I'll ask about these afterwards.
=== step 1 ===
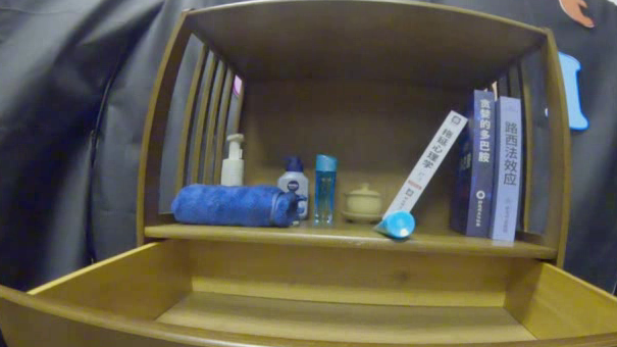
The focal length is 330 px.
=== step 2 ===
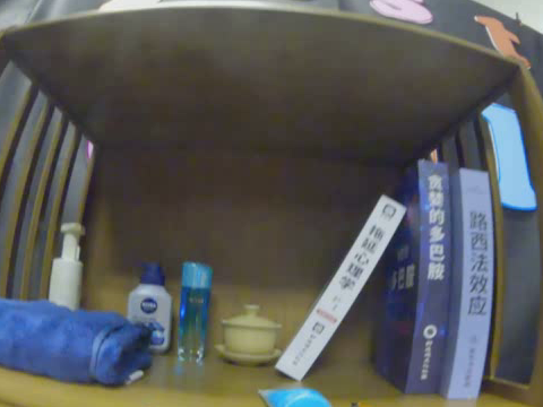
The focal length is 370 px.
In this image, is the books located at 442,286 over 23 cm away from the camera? Yes.
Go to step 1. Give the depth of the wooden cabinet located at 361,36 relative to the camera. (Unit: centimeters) 53.4 cm.
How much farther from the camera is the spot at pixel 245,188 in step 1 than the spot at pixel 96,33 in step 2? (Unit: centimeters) 15.5 cm.
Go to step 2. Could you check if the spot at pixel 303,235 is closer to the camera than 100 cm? Yes.
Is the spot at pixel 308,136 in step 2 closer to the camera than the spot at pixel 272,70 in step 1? Yes.
